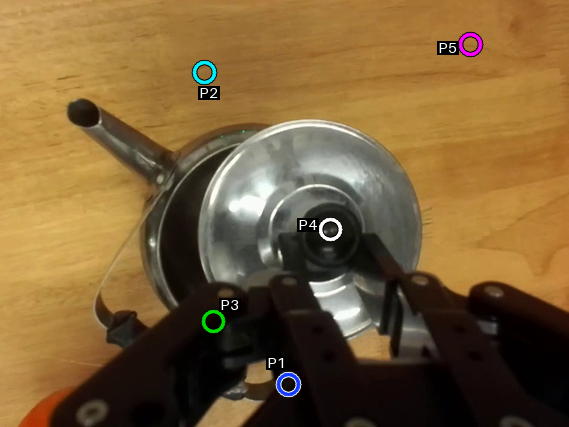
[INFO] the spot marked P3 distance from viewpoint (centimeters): 10.6
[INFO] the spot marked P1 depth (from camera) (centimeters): 8.9
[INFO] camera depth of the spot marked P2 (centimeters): 25.7
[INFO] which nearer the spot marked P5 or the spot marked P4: spot marked P4
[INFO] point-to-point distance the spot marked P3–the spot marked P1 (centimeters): 2.6
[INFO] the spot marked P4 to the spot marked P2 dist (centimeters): 13.9
